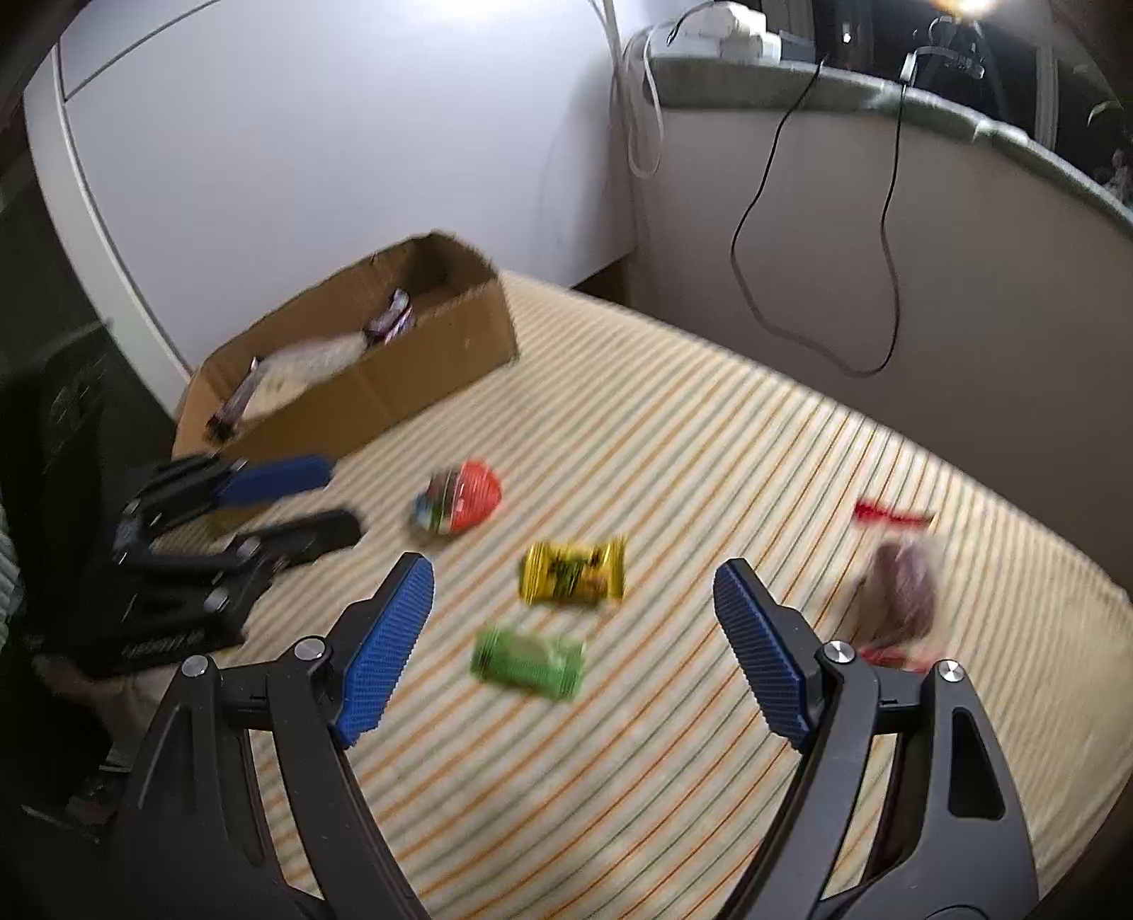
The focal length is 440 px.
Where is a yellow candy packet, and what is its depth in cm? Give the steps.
Position in the image: (572, 572)
Edge pixels: (571, 543), (571, 606)
Span in pixels = 606 - 543 = 63 px
Actual span ~ 2.8 cm
Depth = focal length * actual span / span in pixels = 440 * 2.8 / 63 = 19.6 cm
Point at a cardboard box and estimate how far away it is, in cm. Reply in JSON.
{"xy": [425, 383], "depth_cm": 25.9}
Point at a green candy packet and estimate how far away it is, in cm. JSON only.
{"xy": [528, 662], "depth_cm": 16.0}
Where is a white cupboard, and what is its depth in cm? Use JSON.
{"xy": [284, 177], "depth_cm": 26.7}
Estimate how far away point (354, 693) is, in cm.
6.4
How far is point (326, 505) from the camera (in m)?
0.235
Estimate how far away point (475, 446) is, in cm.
24.7
